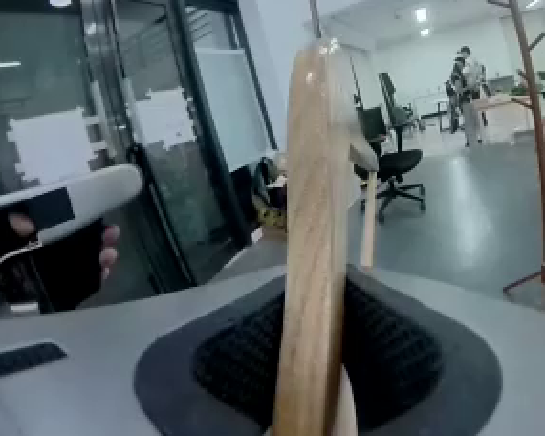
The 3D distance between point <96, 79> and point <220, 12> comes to 1.93 m.
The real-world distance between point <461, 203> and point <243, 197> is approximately 2.22 m.
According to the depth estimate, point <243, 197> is 3.18 m from the camera.
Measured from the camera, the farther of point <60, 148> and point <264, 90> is point <264, 90>.
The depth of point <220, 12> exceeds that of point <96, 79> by 1.06 m.
